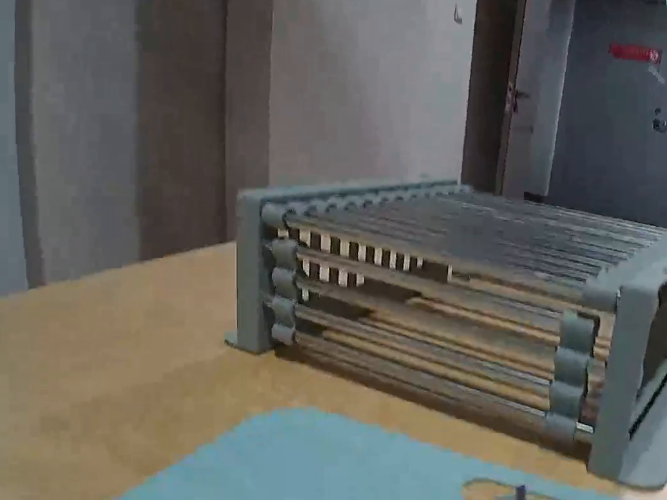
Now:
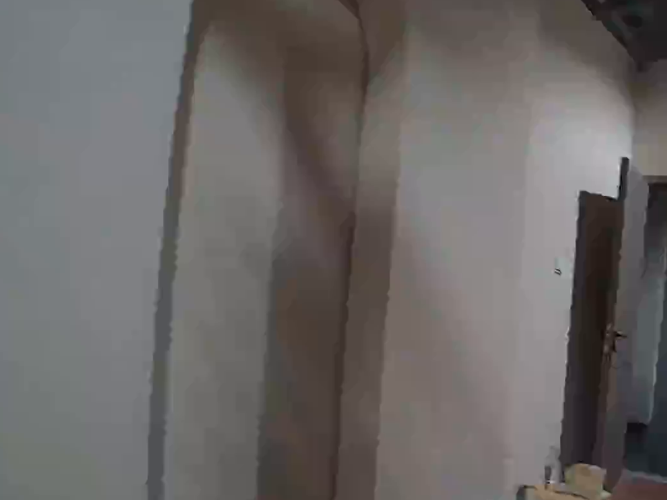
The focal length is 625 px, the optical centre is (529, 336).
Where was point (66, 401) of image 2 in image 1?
out of view
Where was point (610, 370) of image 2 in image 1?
[511, 132]
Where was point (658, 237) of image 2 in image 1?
out of view
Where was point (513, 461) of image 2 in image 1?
hidden
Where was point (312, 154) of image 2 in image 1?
out of view
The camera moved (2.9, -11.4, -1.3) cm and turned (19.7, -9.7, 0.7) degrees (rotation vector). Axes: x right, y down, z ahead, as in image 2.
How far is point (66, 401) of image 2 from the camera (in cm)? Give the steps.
In image 1: out of view, so can't triangulate
Estimated depth ≈ 120.0 cm
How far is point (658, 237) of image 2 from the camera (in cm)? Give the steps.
In image 1: out of view, so can't triangulate
Estimated depth ≈ 598.9 cm
